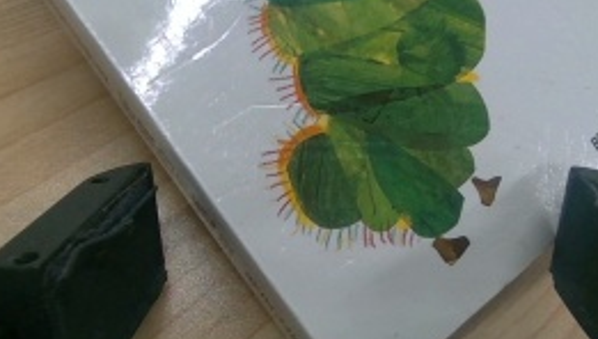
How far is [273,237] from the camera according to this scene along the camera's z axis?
0.275 ft

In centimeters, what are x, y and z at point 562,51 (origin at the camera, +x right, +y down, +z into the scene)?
(5.3, -2.4, 9.8)

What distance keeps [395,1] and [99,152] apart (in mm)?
71

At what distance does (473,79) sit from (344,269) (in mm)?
44

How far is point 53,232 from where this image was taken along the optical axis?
68mm

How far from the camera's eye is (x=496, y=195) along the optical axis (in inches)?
3.55

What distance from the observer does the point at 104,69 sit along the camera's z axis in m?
0.093

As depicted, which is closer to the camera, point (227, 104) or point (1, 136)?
point (227, 104)

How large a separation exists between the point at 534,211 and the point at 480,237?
0.013 m

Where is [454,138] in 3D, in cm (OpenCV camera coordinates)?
(2.9, -0.6, 9.1)

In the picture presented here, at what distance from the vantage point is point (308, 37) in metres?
0.091

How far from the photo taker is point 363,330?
0.082 m

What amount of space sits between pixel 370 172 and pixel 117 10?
0.171 feet

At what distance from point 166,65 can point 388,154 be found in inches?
1.64

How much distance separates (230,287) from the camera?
10.6 centimetres

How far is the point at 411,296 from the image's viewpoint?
85 mm

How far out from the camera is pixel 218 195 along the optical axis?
0.278 ft

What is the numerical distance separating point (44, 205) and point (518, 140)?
9.7 cm

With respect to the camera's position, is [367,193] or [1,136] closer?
[367,193]

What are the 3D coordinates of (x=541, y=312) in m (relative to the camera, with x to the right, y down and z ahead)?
(0.059, 0.035, 0.115)

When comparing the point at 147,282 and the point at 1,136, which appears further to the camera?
the point at 1,136
